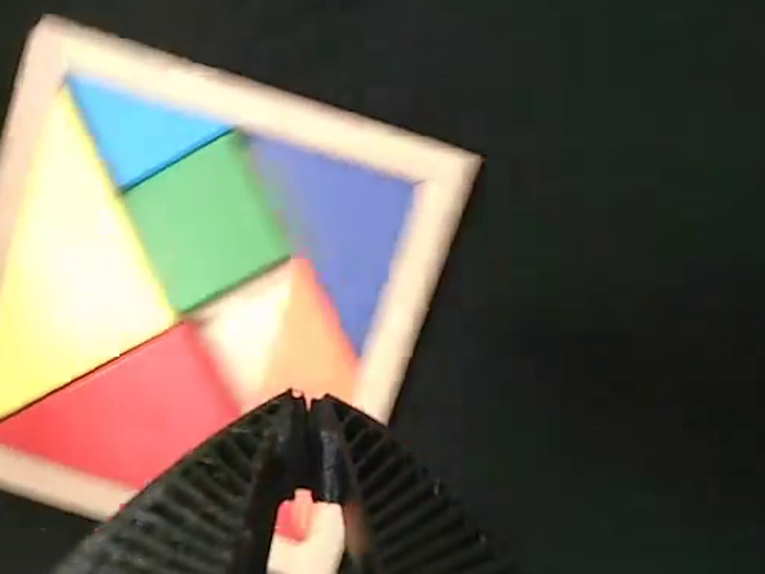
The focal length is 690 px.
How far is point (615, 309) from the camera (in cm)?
18.2
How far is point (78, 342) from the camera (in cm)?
19.0
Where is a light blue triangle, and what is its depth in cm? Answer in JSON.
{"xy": [143, 126], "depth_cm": 18.3}
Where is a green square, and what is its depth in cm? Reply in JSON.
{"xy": [204, 241], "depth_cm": 18.4}
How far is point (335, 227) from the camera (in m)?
0.182
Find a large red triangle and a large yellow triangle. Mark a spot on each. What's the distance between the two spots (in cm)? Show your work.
Large red triangle: pixel (121, 415), depth: about 19.1 cm
Large yellow triangle: pixel (75, 303), depth: about 18.8 cm
Offset across the image: about 3.3 cm
Depth offset = 19.1 - 18.8 = 0.3 cm
Distance = sqrt(offset across the image^2 + depth offset^2) = sqrt(3.3^2 + 0.3^2) = 3.3 cm
